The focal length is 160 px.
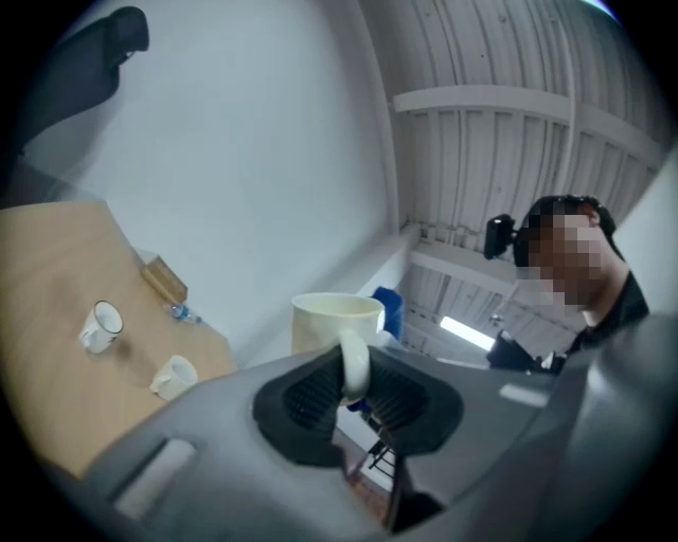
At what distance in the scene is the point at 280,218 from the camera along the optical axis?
87.1cm

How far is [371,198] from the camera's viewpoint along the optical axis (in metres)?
1.347

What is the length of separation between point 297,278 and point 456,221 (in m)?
1.727

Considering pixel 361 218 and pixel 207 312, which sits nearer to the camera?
pixel 207 312

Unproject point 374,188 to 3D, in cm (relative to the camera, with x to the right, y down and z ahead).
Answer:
(27.9, -71.7, 132.9)

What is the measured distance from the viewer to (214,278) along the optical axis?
711 millimetres

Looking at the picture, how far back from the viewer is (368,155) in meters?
1.123

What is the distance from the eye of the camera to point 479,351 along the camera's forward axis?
2231 millimetres

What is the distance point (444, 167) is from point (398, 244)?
2.981 feet

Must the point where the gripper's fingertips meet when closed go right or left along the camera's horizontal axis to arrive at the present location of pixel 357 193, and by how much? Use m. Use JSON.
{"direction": "right", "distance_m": 0.106}

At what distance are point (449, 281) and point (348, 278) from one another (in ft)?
5.160

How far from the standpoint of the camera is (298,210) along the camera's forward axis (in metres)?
0.929

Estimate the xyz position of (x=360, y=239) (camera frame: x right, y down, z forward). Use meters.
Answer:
(0.160, -0.268, 1.449)

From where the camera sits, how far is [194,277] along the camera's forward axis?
63.4cm

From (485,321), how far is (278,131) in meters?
3.206

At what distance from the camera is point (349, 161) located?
1037mm

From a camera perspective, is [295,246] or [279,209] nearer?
[279,209]

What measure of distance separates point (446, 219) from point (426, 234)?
33.8 cm

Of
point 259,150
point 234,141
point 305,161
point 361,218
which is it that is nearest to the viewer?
point 234,141

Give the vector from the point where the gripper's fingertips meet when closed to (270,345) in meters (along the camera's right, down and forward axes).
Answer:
(-0.558, 0.531, 0.969)

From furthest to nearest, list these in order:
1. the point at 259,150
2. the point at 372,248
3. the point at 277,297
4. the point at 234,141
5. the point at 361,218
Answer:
1. the point at 372,248
2. the point at 361,218
3. the point at 277,297
4. the point at 259,150
5. the point at 234,141

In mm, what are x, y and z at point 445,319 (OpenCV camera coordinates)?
(1329, 660, 1824)

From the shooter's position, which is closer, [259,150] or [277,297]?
[259,150]

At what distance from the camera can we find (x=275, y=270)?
966 millimetres

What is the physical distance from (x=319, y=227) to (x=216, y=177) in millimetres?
682

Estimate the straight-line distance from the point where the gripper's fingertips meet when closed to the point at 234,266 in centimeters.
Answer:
89.6

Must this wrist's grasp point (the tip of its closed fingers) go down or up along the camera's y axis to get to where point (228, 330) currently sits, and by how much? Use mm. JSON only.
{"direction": "down", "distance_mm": 335}
